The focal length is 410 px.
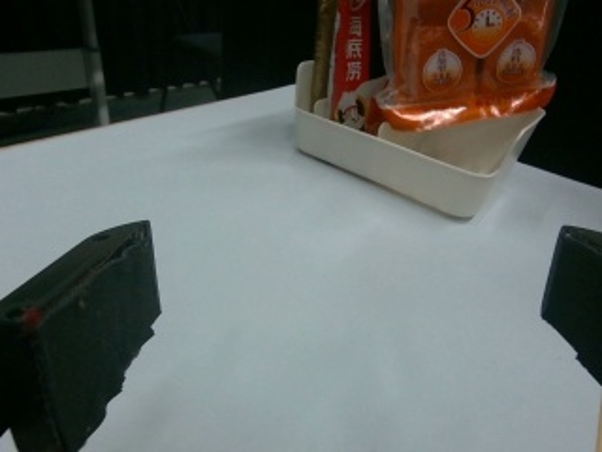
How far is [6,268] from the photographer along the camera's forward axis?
0.26 m

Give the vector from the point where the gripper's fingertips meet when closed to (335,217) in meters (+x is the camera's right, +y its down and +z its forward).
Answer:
(0.018, -0.015, 0.248)

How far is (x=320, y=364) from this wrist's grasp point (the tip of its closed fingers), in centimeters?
13.5

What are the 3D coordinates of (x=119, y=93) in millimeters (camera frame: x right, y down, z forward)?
(-993, -727, 2259)

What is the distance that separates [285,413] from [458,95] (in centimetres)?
31.8

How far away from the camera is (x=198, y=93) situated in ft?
8.40

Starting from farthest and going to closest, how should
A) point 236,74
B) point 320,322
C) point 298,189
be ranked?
point 236,74
point 298,189
point 320,322

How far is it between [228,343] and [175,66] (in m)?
2.48

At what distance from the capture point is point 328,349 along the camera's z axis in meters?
0.24

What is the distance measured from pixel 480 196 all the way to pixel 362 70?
168 millimetres

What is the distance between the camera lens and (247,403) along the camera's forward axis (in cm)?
20.3

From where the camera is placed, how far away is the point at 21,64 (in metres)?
1.49

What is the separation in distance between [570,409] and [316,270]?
17.3cm

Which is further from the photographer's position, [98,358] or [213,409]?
[213,409]

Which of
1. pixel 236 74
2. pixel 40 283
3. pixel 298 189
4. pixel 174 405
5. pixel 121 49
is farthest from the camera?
pixel 121 49

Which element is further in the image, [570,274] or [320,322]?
[320,322]

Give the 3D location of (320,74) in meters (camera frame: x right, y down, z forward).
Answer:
(0.021, -0.162, 0.436)

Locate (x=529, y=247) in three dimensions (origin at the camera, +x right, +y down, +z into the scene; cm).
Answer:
(20.6, 2.0, 36.1)

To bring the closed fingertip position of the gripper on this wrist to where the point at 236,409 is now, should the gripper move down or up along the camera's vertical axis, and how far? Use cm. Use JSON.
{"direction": "down", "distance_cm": 8.2}

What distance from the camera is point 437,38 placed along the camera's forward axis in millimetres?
355

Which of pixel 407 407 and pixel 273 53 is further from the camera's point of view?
pixel 273 53

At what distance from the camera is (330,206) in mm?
376

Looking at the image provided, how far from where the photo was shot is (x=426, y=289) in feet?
0.97

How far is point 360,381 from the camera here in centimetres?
22.2

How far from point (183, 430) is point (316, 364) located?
0.250 ft

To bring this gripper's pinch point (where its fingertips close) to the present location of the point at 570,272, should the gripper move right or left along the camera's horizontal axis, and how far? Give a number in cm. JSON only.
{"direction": "right", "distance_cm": 4.0}

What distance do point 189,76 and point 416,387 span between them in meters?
2.60
